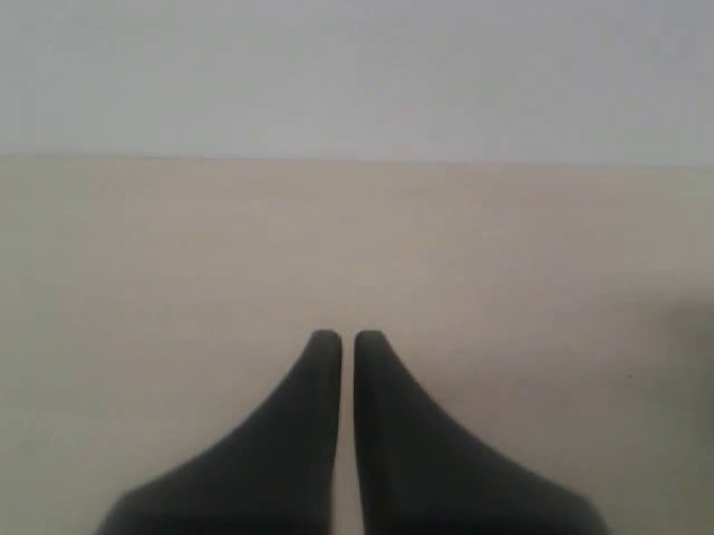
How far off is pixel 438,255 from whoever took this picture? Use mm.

Approximately 508 mm

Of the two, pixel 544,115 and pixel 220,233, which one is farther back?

Pixel 544,115

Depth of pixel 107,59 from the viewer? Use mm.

Approximately 607 mm

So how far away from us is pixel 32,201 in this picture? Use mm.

Approximately 585 mm

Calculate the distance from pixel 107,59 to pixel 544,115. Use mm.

Approximately 490 mm

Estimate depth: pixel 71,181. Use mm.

Approximately 626 mm

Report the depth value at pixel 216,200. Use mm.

Approximately 593 mm

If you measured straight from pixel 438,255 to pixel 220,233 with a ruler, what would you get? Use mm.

Approximately 212 mm

